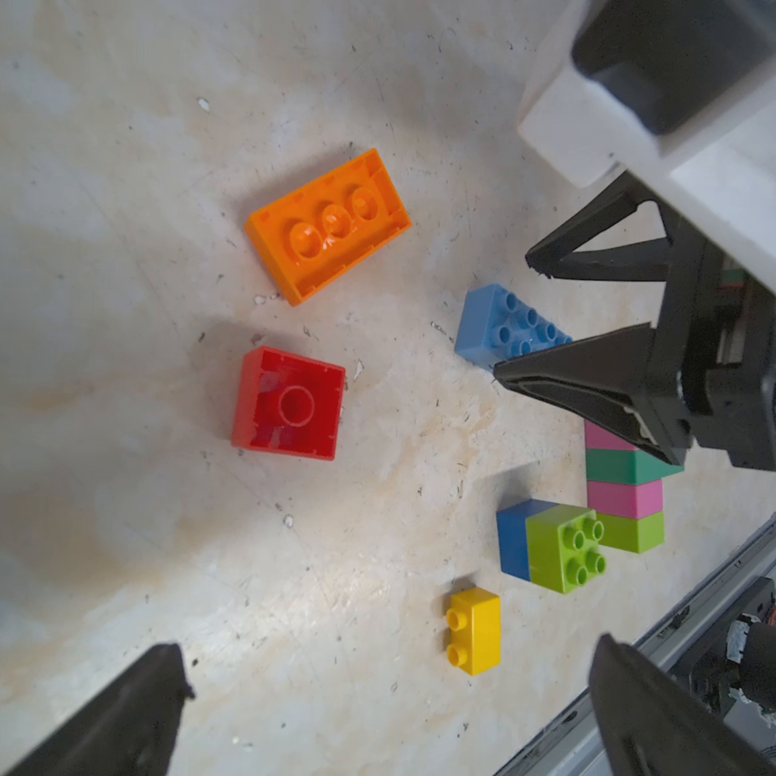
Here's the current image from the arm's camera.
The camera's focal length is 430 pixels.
> If one person said the yellow brick at (473, 615) is left of the orange brick at (326, 224) and another said the orange brick at (326, 224) is left of the yellow brick at (473, 615), which claim would be wrong, the second claim or the first claim?
The first claim.
> Suppose an object were set at the exact midpoint of the orange brick at (326, 224) and the yellow brick at (473, 615). Would it show up right of the orange brick at (326, 224) in the image?
Yes.
> If the photo is cropped starting at the lower edge, would the orange brick at (326, 224) be removed before the yellow brick at (473, 615)?
No.
